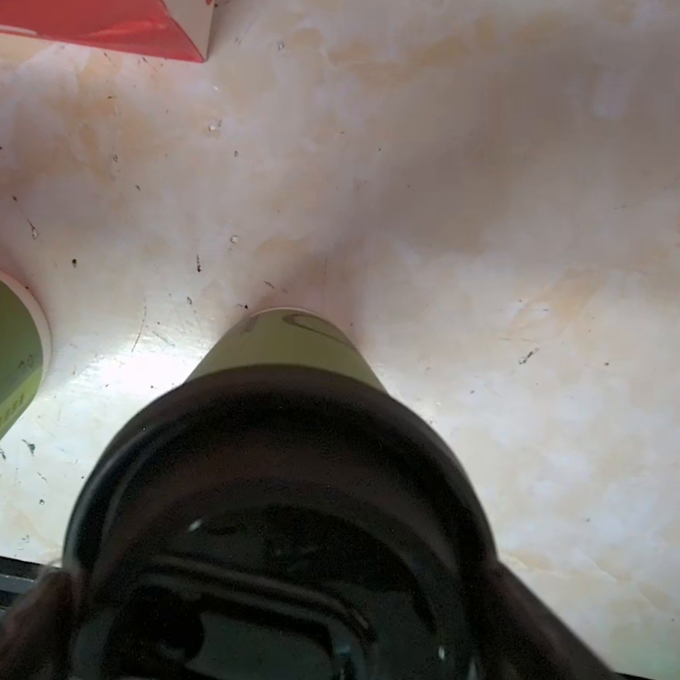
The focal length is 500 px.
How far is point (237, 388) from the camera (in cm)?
9.1
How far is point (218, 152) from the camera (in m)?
0.191
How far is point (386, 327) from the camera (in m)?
0.203
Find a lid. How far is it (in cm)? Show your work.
Location: (275, 647)
Edge pixels: (85, 571), (461, 569)
Span in the image = sqrt((461 - 85)^2 + (571 - 569)^2) = 376 px
Actual span ≈ 6.3 cm
Depth = focal length * actual span / span in the image = 500 * 6.3 / 376 = 8.4 cm
